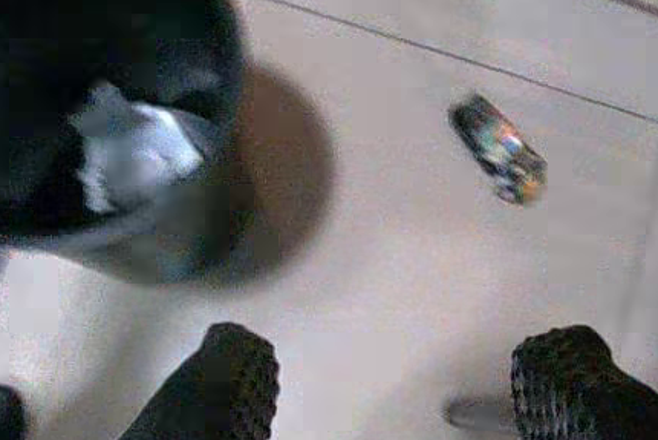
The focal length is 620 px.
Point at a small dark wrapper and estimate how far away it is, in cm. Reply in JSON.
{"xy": [499, 151], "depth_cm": 65.1}
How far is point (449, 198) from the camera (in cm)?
64.9
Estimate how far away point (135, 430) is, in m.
0.072
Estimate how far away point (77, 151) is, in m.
0.628
